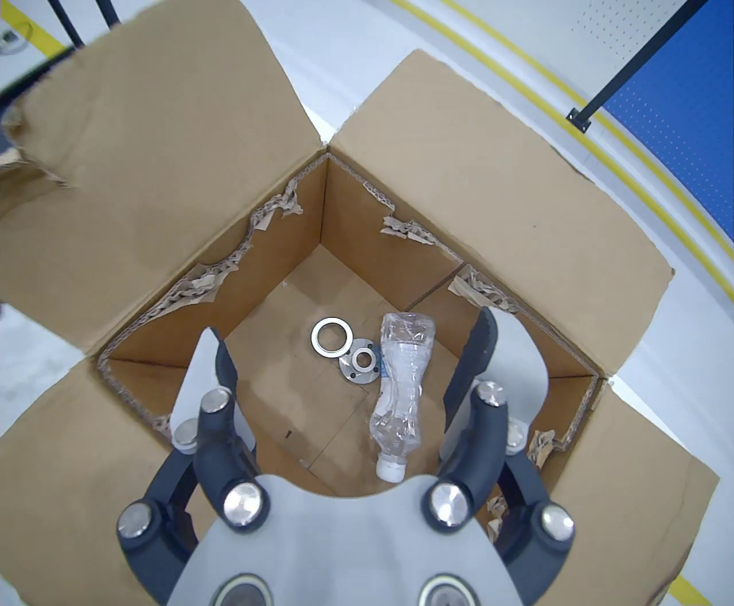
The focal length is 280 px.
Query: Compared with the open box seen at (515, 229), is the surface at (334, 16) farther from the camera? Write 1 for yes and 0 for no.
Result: 1
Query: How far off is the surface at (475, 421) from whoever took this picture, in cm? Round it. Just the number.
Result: 7
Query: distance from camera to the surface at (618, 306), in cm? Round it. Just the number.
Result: 23
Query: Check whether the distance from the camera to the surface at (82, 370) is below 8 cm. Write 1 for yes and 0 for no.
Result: 0
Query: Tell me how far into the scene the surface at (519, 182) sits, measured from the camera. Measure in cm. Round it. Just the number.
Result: 23
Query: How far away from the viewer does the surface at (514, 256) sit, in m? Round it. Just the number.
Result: 0.23
